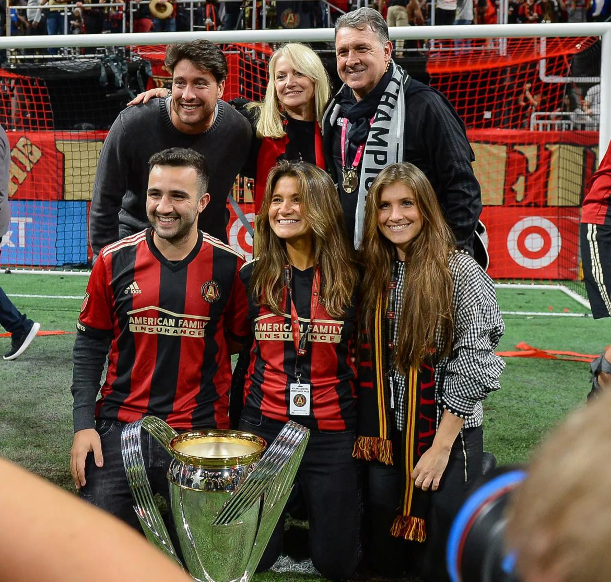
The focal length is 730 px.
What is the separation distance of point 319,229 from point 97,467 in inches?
38.6

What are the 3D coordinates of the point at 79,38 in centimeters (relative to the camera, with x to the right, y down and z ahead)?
(-118, -132, 382)

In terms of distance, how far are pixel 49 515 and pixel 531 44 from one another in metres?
8.45

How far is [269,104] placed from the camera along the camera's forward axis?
2.72 metres

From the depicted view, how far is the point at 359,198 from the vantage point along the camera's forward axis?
2.53m

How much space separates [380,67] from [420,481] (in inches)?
55.2

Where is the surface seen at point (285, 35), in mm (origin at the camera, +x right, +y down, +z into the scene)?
(-99, -1262, 3613)

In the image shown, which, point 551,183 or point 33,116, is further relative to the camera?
point 33,116

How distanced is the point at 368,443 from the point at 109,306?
919mm

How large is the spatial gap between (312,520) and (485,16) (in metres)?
9.49

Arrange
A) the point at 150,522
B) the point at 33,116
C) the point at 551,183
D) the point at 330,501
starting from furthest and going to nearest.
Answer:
the point at 33,116 → the point at 551,183 → the point at 330,501 → the point at 150,522

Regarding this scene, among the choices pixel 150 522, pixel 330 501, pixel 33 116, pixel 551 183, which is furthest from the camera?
pixel 33 116

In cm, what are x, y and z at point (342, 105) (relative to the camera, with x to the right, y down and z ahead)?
(13, -67, 263)

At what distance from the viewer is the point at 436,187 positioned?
2584 mm

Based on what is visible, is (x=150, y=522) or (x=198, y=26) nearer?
(x=150, y=522)

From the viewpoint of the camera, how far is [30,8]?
34.8 ft

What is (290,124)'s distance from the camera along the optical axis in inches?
109

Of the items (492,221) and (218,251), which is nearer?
(218,251)

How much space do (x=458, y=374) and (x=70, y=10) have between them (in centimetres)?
1066

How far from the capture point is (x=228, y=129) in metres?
2.74

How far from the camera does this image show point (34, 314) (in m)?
6.07

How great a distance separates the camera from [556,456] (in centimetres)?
31

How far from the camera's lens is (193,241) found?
92.8 inches
